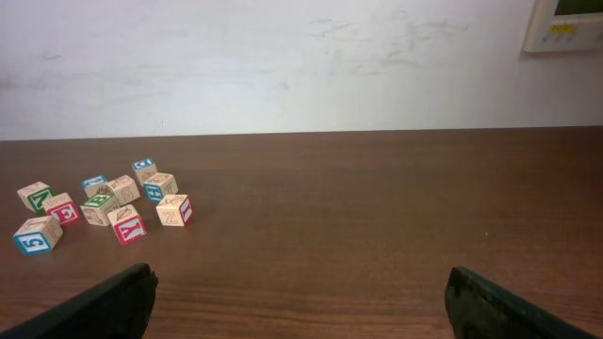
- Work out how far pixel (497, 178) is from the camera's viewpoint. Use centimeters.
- 45 centimeters
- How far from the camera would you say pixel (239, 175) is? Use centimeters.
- 50 centimeters
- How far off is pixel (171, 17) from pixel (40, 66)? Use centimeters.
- 30 centimeters
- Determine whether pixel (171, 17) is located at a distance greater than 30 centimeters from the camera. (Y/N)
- Y
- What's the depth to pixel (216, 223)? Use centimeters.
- 39 centimeters
